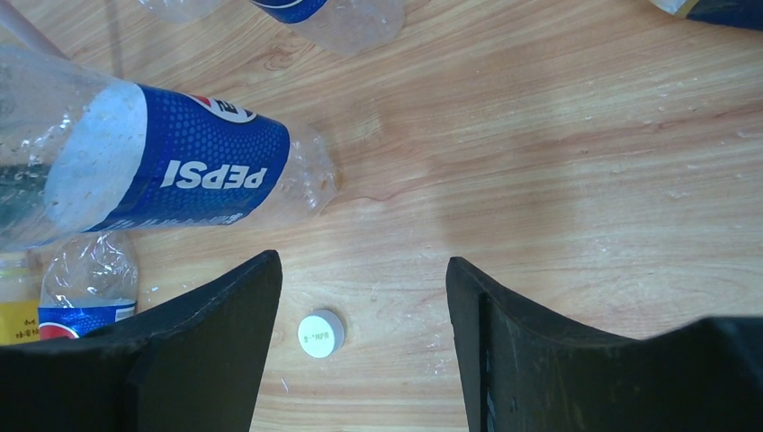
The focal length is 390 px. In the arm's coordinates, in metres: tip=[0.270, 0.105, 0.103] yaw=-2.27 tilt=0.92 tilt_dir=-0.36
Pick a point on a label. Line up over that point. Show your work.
Label: at (215, 153)
Where the gripper would land: (430, 239)
Error right in the picture ~ -0.057 m
Error up in the picture ~ 0.043 m
Picture right, in the arm's axes = (cos(yaw), sin(yaw)) = (cos(-2.27), sin(-2.27)) = (-0.644, -0.765)
Picture up, in the arm's axes = (-sin(yaw), cos(yaw)) = (0.765, -0.644)
Move = error right * picture right + error up * picture up = -0.057 * (-0.644, -0.765) + 0.043 * (0.765, -0.644) = (0.070, 0.016) m
Goal = tip + move = (0.270, 0.105) + (0.070, 0.016) = (0.340, 0.121) m
Distance to move = sqrt(0.070**2 + 0.016**2) = 0.072 m
Lined up before the move (within 0.02 m)? 0.072 >= 0.02, so no
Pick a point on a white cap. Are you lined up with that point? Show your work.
White cap: at (321, 328)
Where the gripper would land: (430, 239)
Error right in the picture ~ -0.070 m
Error up in the picture ~ -0.059 m
Picture right, in the arm's axes = (cos(yaw), sin(yaw)) = (cos(-2.27), sin(-2.27)) = (-0.644, -0.765)
Picture up, in the arm's axes = (-sin(yaw), cos(yaw)) = (0.765, -0.644)
Move = error right * picture right + error up * picture up = -0.070 * (-0.644, -0.765) + (-0.059) * (0.765, -0.644) = (0.000, 0.092) m
Goal = tip + move = (0.270, 0.105) + (0.000, 0.092) = (0.270, 0.197) m
Distance to move = sqrt(0.000**2 + 0.092**2) = 0.092 m
Lined up (within 0.02 m)? 0.092 >= 0.02, so no
